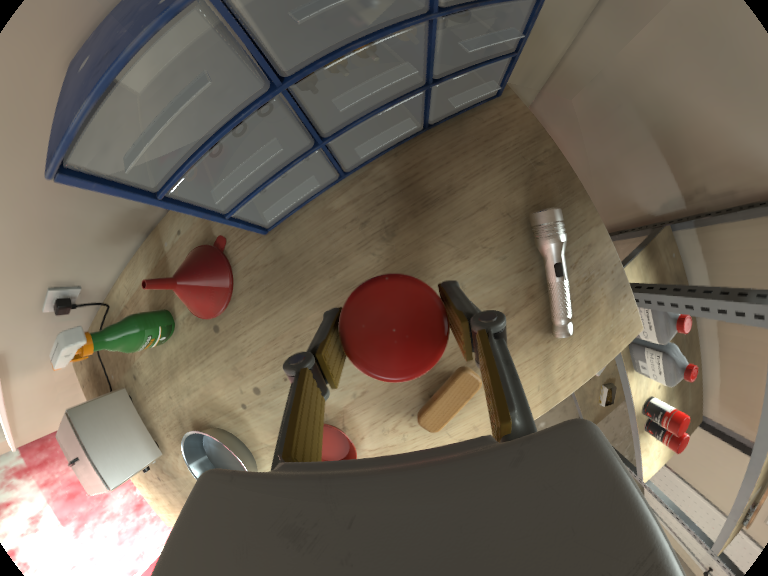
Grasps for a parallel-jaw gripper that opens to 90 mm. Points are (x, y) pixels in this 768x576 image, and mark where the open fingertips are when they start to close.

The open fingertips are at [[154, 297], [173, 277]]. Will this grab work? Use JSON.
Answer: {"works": true}

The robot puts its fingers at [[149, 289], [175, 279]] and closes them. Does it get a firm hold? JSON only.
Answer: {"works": true}

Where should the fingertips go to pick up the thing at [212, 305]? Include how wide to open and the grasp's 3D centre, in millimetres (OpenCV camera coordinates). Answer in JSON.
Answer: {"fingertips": [[164, 305], [167, 262]], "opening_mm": 54, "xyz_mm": [-276, -5, 275]}

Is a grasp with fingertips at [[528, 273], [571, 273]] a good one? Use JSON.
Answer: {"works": true}

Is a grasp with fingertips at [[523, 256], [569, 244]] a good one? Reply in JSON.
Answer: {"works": true}

